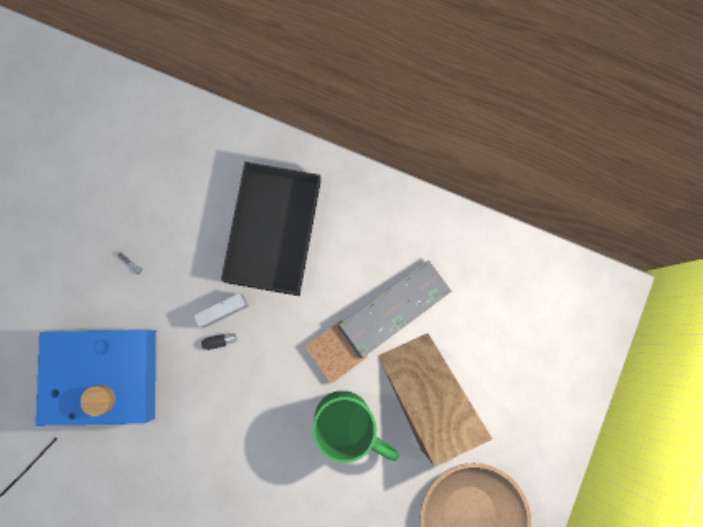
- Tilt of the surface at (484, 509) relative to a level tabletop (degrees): 1 degree
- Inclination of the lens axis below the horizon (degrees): 84 degrees
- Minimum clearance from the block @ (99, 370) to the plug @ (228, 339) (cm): 5.6 cm
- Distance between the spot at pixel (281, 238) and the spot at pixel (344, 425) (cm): 23.8 cm
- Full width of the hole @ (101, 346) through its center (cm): 1.8 cm
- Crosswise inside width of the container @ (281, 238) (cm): 8.9 cm
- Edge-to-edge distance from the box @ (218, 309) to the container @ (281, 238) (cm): 1.0 cm
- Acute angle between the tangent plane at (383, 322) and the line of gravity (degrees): 81 degrees
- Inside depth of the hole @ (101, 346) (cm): 0.6 cm
